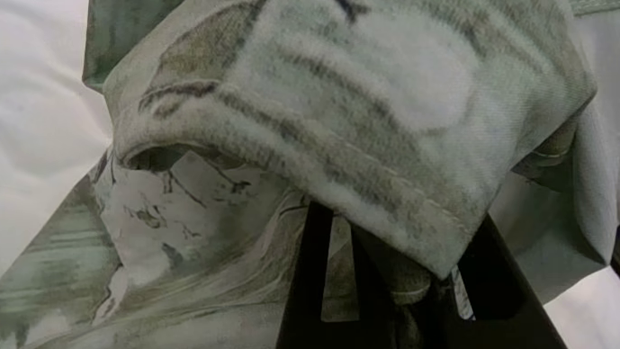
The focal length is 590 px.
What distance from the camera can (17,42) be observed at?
406 millimetres

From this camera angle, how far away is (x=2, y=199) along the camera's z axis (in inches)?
13.43

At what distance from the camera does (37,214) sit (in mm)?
343

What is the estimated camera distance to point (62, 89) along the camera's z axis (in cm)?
39.8
